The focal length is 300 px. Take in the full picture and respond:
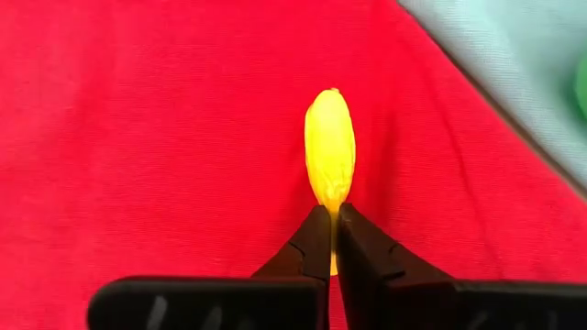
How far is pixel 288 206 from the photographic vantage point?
0.352ft

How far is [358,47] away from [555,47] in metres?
0.07

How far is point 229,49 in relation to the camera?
11.9 centimetres

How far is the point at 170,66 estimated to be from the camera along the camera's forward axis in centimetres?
11.8

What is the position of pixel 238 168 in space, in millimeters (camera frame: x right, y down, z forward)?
(-21, 0, 110)

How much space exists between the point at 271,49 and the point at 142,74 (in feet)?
0.17

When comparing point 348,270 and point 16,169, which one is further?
point 16,169

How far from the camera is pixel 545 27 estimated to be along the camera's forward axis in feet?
0.38

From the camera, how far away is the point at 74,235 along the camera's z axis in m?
0.11

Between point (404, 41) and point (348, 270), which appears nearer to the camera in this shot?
point (348, 270)

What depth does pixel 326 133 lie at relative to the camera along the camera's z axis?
0.338 ft

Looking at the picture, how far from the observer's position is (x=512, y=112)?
0.11 meters

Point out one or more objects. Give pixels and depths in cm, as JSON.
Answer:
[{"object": "small yellow toy vegetable", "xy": [329, 148], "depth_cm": 10.3}, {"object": "red cloth", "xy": [138, 137], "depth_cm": 11.2}]

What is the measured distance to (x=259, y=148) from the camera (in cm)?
11.1

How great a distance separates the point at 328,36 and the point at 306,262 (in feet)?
0.30

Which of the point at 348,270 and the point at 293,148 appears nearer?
the point at 348,270

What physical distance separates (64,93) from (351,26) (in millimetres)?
117

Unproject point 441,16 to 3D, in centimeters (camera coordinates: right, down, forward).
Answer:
(5.7, -5.9, 11.5)
